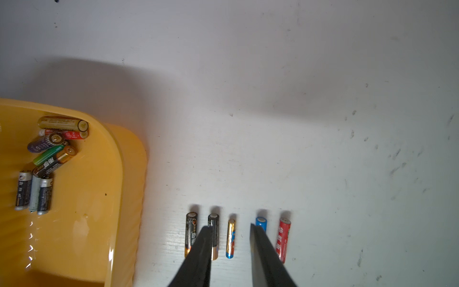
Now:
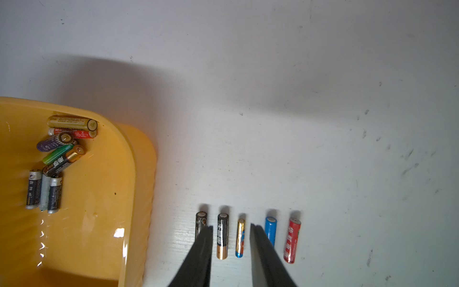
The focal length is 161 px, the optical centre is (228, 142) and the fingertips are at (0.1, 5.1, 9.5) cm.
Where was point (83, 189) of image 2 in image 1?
[74, 190]
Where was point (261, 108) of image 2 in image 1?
[252, 109]
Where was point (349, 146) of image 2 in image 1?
[338, 147]
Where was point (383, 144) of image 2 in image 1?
[370, 144]
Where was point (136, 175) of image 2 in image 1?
[123, 174]
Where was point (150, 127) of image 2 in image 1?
[141, 128]
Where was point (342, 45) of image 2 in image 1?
[330, 48]
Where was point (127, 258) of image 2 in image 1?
[113, 259]
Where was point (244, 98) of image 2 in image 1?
[235, 100]
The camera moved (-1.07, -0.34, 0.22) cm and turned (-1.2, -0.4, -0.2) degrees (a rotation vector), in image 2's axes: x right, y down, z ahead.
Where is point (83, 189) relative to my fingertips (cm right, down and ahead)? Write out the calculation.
Same point in image 1: (74, 190)
Lens distortion: small
Corrected for the turn = (74, 190) rotated by (1.2, 0.4, 0.2) degrees = (77, 186)
Disparity in x = 77 - 83 = -6 px, too small to triangulate
Estimated depth ≈ 20.0 cm
Right of the camera ≈ -18.0 cm
Down from the camera ≈ 5.4 cm
Offset = (right, down, depth) - fingertips = (-18.0, 5.4, 20.0) - (0.1, 5.1, 9.5) = (-18.1, 0.3, 10.5) cm
Would closing now pinch that exact spot? no
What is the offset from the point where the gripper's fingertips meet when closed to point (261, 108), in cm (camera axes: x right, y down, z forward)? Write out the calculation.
Same point in image 1: (252, 109)
Lens distortion: small
Corrected for the turn = (252, 109) rotated by (1.2, 0.4, 0.2) degrees = (253, 106)
Disparity in x = 253 - 261 = -8 px, too small to triangulate
Estimated depth ≈ 19.4 cm
Right of the camera ≈ 4.0 cm
Down from the camera ≈ -3.8 cm
Offset = (right, down, depth) - fingertips = (4.0, -3.8, 19.4) - (0.1, 5.1, 9.5) = (3.9, -8.9, 9.9) cm
Would closing now pinch that exact spot? no
